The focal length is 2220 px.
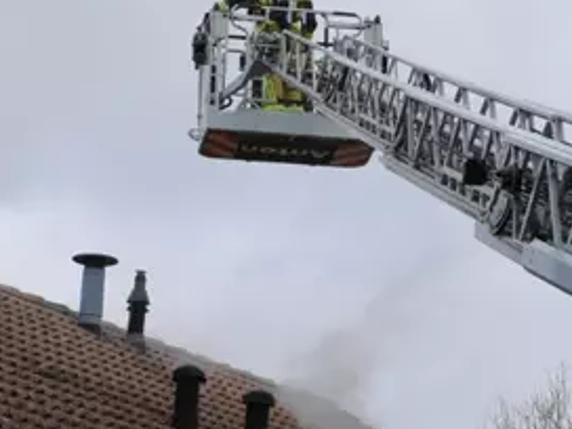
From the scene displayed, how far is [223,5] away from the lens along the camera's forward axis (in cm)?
2312

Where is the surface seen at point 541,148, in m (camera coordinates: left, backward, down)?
(-1.81, -15.71, -0.47)

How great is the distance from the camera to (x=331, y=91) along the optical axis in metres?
21.6

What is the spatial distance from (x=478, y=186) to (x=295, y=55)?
18.3 ft

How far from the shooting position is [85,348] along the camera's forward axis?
1960 centimetres

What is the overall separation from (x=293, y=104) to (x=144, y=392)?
4.53 metres

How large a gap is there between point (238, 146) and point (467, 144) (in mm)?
5192

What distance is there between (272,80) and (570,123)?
6.74 m

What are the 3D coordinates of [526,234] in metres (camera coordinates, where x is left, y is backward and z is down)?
(-1.73, -15.94, 0.14)

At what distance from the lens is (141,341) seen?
21369mm

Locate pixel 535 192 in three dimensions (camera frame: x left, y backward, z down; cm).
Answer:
(-179, -1590, -16)

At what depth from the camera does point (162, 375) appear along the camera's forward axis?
2009cm

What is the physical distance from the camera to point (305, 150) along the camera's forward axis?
22.3 metres

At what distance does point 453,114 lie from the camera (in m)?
17.9

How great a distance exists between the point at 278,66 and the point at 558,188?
7.21 meters

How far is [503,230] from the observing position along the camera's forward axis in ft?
53.8

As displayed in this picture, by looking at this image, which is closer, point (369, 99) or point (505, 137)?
point (505, 137)

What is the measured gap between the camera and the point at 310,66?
22188mm

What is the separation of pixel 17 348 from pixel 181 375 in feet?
4.46
